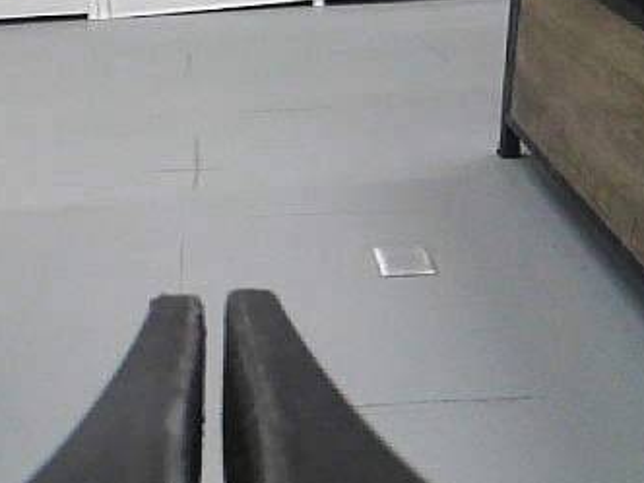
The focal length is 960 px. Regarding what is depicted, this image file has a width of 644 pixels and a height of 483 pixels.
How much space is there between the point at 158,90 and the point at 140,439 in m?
3.02

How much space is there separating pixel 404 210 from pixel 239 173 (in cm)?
44.9

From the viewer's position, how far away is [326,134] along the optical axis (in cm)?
268.2

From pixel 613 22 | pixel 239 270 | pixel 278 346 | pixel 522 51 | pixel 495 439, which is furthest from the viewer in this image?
pixel 522 51

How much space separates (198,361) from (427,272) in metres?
1.93

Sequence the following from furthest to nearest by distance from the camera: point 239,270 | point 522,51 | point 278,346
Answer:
1. point 522,51
2. point 239,270
3. point 278,346

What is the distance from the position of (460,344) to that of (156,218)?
804mm

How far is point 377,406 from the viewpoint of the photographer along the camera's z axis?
1647mm

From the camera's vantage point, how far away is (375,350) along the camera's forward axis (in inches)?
70.19

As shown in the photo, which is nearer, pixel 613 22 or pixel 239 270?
pixel 613 22

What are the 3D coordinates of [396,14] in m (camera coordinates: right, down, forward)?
(0.295, -0.887, 3.749)

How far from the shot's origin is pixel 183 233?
2173 mm

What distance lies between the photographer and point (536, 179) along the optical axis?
2411 mm

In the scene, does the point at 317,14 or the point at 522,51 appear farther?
the point at 317,14

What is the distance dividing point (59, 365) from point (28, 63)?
189.0 cm

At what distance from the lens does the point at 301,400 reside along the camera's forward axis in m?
0.09

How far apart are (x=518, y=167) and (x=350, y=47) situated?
1116 millimetres

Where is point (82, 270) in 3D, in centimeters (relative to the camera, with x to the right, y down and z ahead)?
(-50.9, 6.5, 202.5)

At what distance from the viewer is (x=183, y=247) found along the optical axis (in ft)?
6.95

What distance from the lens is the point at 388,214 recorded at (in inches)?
88.80

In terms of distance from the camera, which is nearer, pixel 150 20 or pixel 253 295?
pixel 253 295

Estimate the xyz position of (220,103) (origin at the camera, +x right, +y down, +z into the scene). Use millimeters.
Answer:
(-309, -419, 2909)

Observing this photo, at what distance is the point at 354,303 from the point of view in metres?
1.92
